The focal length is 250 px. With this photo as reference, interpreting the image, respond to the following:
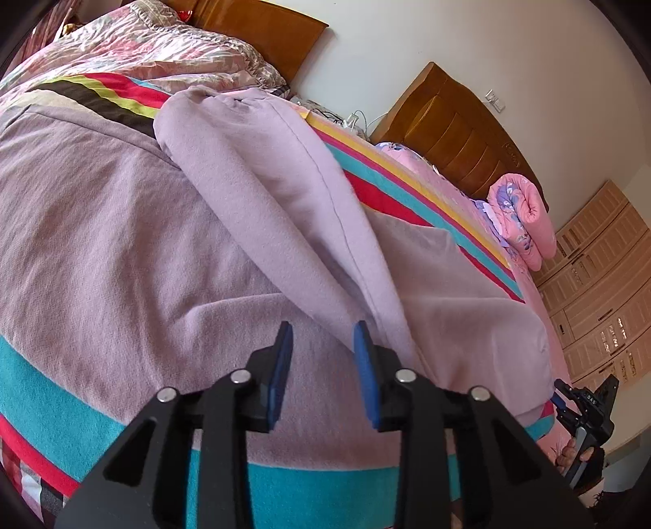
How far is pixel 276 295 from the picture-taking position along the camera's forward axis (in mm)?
163

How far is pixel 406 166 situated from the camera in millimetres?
1066

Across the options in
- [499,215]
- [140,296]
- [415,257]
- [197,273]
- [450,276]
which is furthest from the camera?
[499,215]

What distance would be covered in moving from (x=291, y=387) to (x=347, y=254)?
10.0 cm

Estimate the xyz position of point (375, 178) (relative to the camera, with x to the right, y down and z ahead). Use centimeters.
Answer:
(8.1, -14.3, 37.9)

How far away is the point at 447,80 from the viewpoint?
104.0 centimetres

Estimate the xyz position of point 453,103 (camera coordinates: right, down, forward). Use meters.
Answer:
(0.781, -0.996, 1.126)

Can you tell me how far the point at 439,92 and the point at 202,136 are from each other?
1.526m

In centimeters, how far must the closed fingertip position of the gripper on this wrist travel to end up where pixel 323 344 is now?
3.6

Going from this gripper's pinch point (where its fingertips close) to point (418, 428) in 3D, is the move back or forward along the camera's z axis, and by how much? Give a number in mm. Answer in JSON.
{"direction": "back", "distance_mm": 75}

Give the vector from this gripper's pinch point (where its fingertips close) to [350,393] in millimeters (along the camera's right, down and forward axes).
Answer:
(17, 47, 19)

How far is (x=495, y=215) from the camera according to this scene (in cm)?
136.7

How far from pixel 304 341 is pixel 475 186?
6.026 ft

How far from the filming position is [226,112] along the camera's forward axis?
0.849ft

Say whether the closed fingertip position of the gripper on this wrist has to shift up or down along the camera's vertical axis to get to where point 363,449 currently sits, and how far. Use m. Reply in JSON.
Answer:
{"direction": "down", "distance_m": 0.078}

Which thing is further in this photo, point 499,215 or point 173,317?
point 499,215

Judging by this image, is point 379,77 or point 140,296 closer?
point 140,296

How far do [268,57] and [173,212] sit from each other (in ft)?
4.793

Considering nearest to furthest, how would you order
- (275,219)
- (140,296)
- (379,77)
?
(140,296), (275,219), (379,77)

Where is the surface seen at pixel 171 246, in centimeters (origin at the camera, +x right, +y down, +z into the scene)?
(-9.6, -1.4, 13.6)

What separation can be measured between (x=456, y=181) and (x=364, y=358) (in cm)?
175.4

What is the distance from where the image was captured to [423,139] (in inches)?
50.79

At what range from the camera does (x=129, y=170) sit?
140 mm

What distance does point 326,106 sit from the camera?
1.325 meters

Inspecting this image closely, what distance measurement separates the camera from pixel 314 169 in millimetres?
214

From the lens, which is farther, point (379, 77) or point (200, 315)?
point (379, 77)

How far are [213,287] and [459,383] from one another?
0.235m
